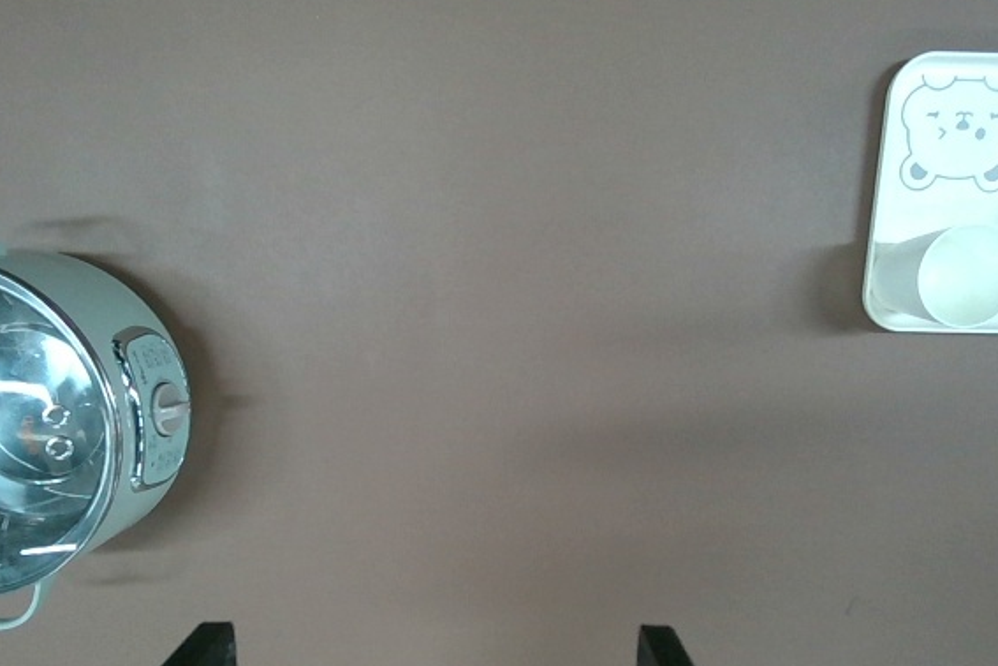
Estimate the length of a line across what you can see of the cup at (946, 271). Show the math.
Actual span: about 7.2 cm
Edges: (941, 232), (954, 326)
Span in the image = sqrt((954 - 941)^2 + (326 - 232)^2) = 95 px
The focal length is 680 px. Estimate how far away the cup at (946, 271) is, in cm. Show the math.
Depth = focal length * actual span / span in the image = 680 * 7.2 / 95 = 51.5 cm
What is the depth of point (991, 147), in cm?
55.9
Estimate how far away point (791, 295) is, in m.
0.583
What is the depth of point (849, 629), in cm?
63.8
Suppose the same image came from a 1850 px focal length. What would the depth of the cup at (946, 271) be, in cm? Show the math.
Depth = focal length * actual span / span in the image = 1850 * 7.2 / 95 = 140.2 cm
